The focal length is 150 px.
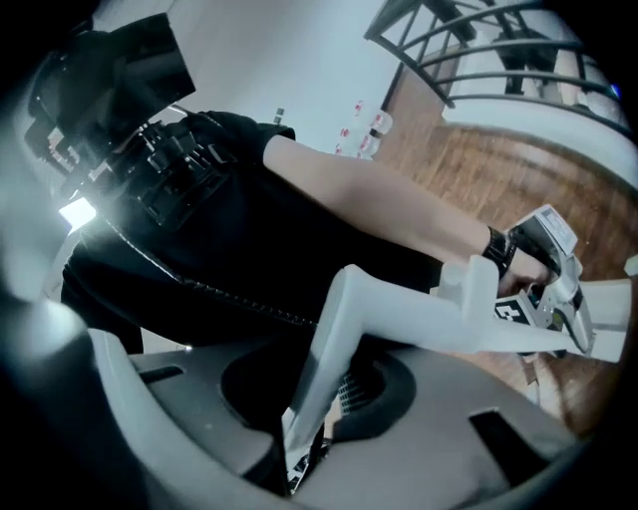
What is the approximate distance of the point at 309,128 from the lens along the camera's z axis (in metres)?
1.676

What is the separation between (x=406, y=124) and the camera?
1278 mm

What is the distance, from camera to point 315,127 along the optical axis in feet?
5.478

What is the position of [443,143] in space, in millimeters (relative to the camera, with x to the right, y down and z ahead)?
(1047, -913, 891)

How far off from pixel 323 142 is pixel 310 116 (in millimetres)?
405

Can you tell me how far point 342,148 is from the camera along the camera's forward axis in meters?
1.787

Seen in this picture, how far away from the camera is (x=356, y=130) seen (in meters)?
1.647

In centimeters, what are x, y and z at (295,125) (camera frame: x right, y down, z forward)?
(-31.8, -166.4, 161.9)

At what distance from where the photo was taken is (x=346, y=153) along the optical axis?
71.40 inches

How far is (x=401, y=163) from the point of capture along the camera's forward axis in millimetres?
1358

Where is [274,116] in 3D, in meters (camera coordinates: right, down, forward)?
(-0.580, -1.741, 1.496)

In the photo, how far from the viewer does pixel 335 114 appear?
5.211ft

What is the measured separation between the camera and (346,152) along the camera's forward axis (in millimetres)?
1808
